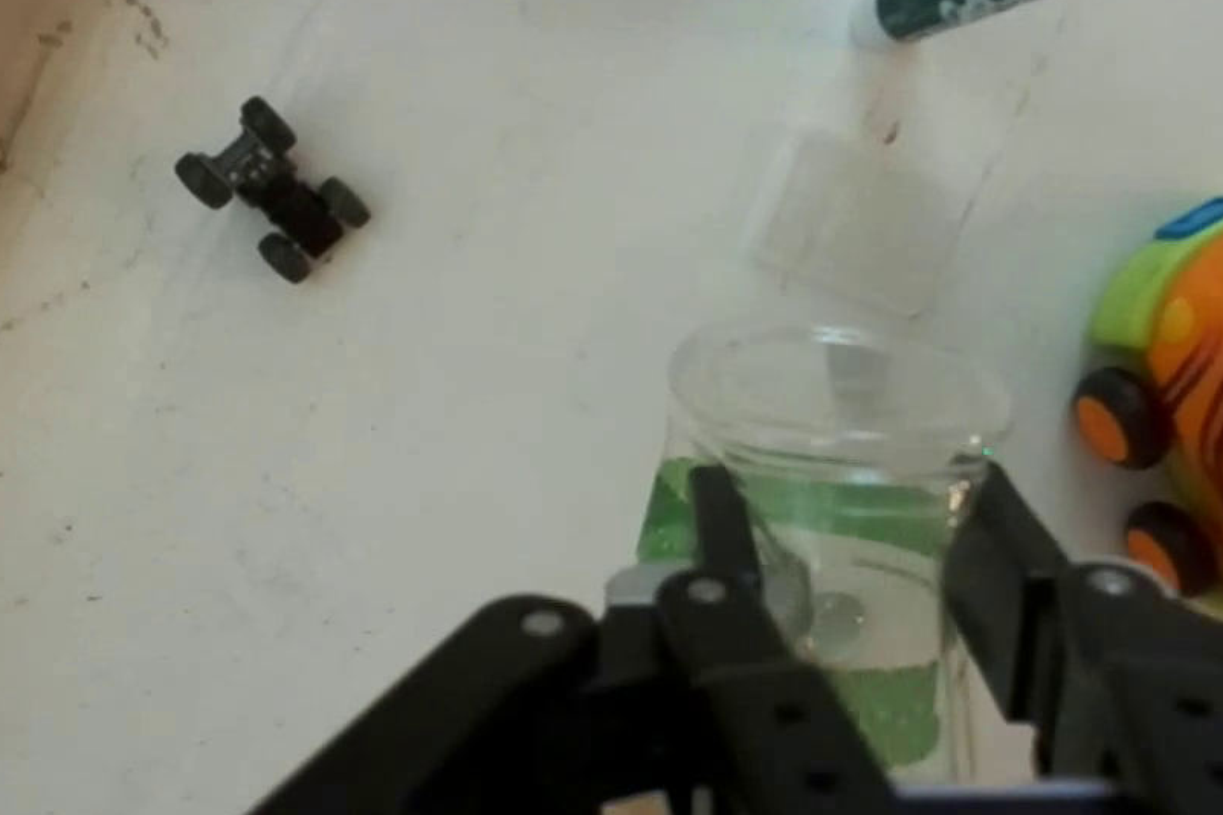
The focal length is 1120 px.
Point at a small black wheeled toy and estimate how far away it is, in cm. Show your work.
Location: (310, 211)
Edges: (227, 146), (329, 249)
Size in pixels = √((329 − 227)² + (249 − 146)²) = 145 px
Physical size ≈ 3.1 cm
Distance from the camera = focal length × physical size / size in pixels = 1120 × 3.1 / 145 = 23.9 cm
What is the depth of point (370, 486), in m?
0.28
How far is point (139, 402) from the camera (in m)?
0.27
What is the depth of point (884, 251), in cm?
29.9
